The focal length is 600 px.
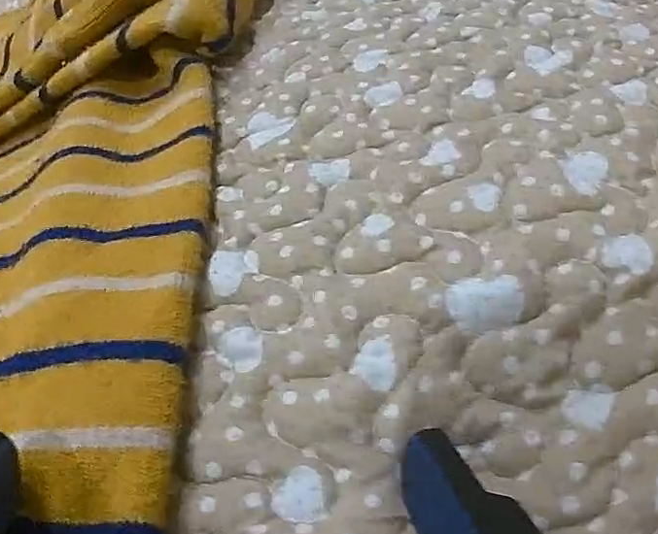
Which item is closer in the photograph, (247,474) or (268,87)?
(247,474)

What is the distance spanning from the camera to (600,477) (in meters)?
0.100

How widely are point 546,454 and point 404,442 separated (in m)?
0.029

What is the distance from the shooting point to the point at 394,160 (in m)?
0.168

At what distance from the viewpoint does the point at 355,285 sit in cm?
14.3

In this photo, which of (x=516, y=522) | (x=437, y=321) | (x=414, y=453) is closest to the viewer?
(x=516, y=522)

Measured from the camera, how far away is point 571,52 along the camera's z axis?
180mm

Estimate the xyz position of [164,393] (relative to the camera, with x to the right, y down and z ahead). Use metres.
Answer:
(-0.035, 0.028, 0.125)

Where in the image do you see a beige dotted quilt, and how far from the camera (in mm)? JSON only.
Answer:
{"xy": [610, 192], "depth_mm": 139}

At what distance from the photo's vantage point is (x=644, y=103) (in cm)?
15.7

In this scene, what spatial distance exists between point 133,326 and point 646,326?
0.117 m

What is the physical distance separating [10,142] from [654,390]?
253 millimetres

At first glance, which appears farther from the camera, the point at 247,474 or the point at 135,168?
the point at 135,168

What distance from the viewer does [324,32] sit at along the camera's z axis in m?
0.229

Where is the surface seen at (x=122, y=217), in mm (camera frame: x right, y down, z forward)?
(-59, -14, 164)

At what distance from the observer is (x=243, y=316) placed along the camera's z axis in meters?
0.145

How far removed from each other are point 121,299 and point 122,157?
63 mm

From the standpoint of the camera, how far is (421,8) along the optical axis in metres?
0.224
